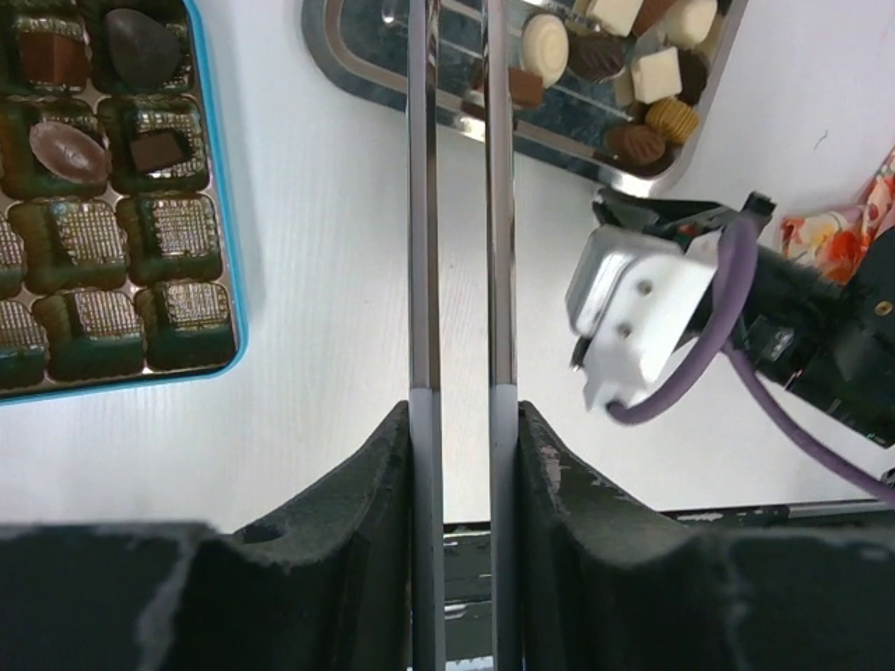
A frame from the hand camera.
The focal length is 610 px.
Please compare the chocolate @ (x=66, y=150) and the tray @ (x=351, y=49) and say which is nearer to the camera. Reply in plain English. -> Pretty sure it's the chocolate.
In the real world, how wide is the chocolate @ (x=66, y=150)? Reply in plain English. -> Something like 24 millimetres.
